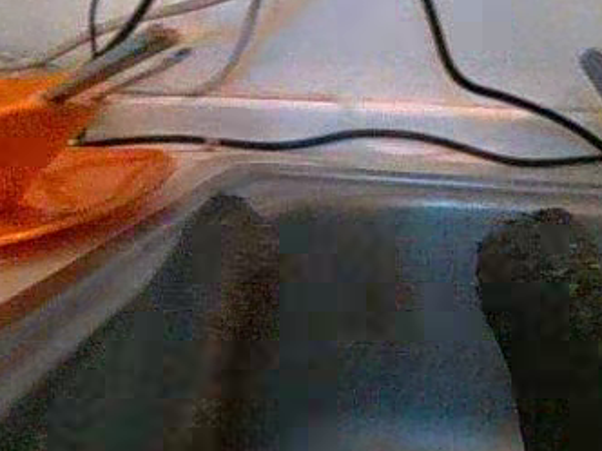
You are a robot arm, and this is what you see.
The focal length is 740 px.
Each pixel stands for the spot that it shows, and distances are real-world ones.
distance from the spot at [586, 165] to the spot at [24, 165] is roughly 343 millimetres
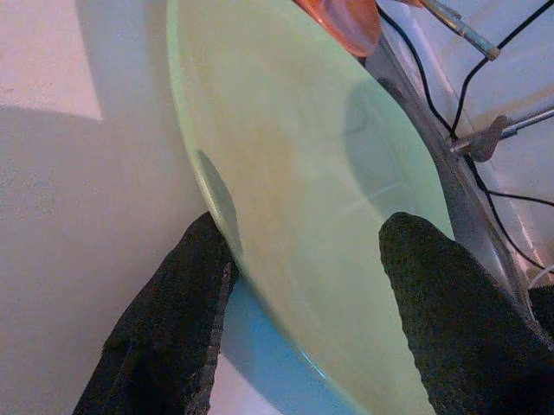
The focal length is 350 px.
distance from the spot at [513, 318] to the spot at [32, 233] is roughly 100 millimetres
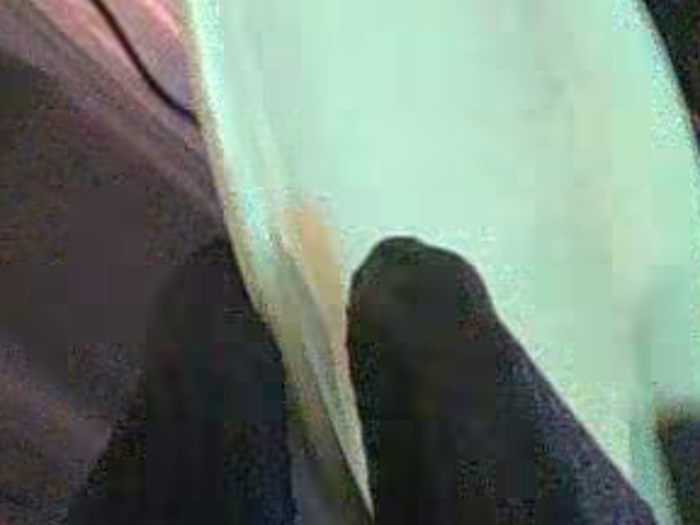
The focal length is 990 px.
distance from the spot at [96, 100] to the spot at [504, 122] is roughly 319 millimetres
